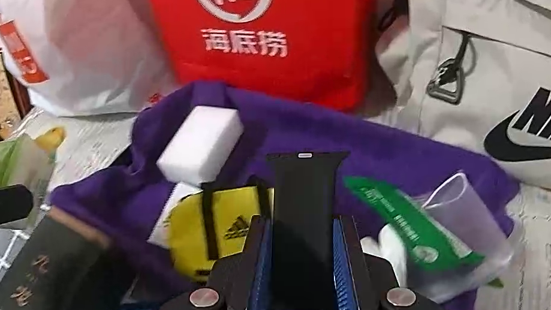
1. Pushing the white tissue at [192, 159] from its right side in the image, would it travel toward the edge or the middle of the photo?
The edge.
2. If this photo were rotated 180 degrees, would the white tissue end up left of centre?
No.
